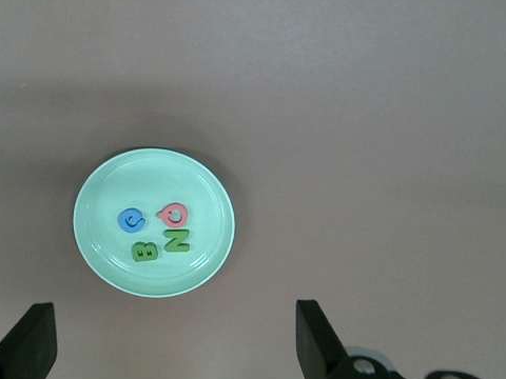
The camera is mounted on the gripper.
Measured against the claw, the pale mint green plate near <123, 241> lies left.
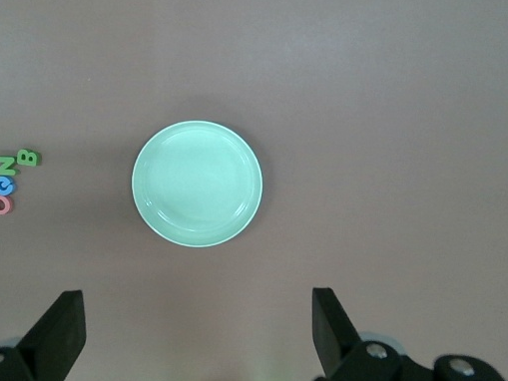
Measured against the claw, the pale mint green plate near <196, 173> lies left.
